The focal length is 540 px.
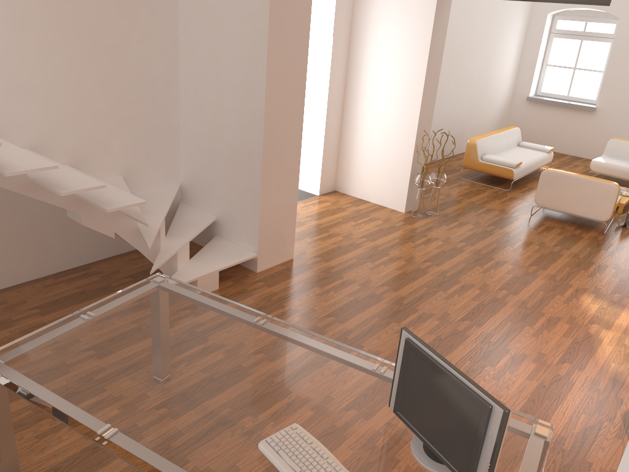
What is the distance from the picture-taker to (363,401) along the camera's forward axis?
2.31 metres

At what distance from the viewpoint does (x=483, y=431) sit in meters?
1.75

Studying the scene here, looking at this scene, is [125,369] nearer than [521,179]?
Yes

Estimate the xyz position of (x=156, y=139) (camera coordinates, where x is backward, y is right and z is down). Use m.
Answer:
(-5.07, -1.47, -0.90)

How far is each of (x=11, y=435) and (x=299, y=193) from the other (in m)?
5.92

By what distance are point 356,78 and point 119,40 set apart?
322 cm

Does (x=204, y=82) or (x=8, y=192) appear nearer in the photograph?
(x=8, y=192)

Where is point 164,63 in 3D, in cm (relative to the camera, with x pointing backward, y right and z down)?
(-488, -135, -154)

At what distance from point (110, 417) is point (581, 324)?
3.94 meters

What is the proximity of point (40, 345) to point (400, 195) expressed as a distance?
5074 mm

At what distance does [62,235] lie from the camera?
4636 millimetres

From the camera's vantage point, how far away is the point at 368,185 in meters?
7.16

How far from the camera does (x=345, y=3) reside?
21.4 ft

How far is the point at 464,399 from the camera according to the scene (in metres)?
1.82

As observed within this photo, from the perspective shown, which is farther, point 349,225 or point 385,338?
point 349,225

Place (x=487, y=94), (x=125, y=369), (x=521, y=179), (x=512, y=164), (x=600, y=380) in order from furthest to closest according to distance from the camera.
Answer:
(x=487, y=94) > (x=521, y=179) > (x=512, y=164) > (x=600, y=380) > (x=125, y=369)

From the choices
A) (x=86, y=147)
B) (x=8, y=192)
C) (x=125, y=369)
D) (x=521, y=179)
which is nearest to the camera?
(x=125, y=369)

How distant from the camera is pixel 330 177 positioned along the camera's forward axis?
736 centimetres

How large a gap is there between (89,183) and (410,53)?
418 cm

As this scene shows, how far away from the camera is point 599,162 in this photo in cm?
907

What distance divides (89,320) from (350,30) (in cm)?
524

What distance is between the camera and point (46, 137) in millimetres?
4280

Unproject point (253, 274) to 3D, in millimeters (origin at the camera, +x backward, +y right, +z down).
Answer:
(-4977, -558, 351)
